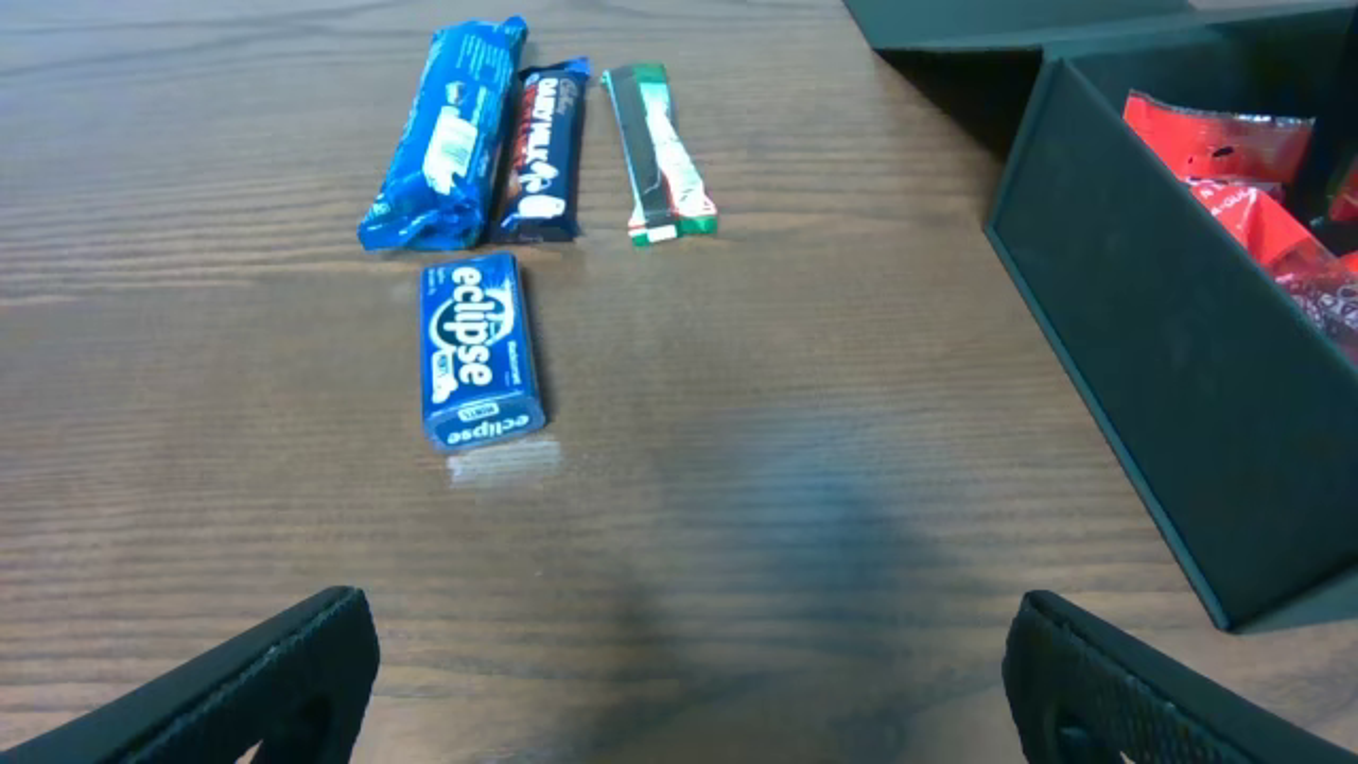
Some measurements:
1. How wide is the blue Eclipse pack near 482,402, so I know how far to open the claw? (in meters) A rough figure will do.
0.04 m
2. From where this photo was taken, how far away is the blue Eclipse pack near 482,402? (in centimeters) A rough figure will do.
23 cm
